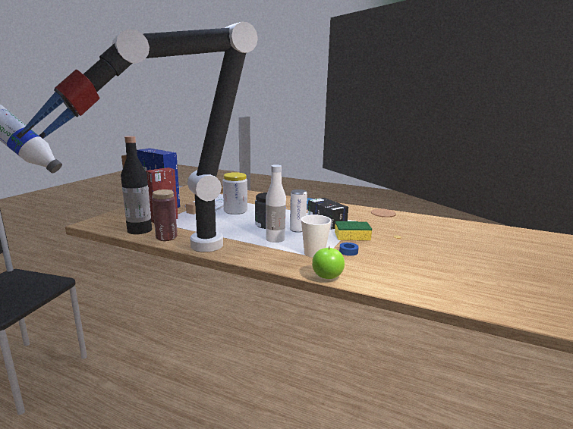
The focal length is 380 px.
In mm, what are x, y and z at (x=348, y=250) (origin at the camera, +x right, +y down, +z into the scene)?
(176, 102, 1079)

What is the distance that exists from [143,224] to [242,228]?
314mm

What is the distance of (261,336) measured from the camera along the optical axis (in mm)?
2248

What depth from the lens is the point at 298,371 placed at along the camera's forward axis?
1980 mm

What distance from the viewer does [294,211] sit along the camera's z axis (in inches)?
48.21

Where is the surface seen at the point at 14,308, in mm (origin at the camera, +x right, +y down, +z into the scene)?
(-1177, 410, 1646)

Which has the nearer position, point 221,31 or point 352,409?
point 221,31

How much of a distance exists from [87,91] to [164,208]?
1.263 ft

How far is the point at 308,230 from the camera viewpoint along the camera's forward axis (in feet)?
3.397

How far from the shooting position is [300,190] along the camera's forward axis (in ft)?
4.042

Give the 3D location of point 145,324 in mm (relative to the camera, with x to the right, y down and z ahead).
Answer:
(-862, 675, 2327)

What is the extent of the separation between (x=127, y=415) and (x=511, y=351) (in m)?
2.040

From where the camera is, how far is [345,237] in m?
1.186

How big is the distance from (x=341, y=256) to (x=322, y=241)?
12.4 cm

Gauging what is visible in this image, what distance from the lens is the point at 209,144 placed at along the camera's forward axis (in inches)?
40.13

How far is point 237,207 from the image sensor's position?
139.2 centimetres

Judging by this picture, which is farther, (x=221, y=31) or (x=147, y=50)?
(x=221, y=31)

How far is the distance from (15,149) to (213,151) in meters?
0.439

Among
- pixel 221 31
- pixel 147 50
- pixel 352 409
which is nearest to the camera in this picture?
pixel 147 50

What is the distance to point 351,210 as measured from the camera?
1.491m

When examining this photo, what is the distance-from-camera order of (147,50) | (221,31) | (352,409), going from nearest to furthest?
(147,50), (221,31), (352,409)

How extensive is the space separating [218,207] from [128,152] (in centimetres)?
41.0
